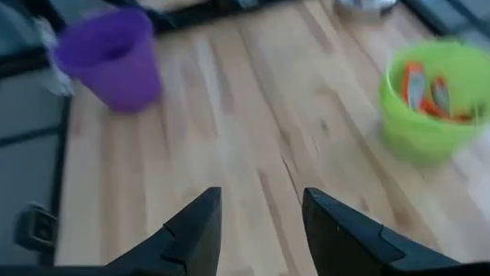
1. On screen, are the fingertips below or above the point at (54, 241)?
Above.
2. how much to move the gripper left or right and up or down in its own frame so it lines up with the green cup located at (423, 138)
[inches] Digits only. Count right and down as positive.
(8.5, 2.2)
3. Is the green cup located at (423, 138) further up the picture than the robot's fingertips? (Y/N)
Y.
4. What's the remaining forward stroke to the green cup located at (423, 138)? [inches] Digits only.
10.3
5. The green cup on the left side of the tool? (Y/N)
N.
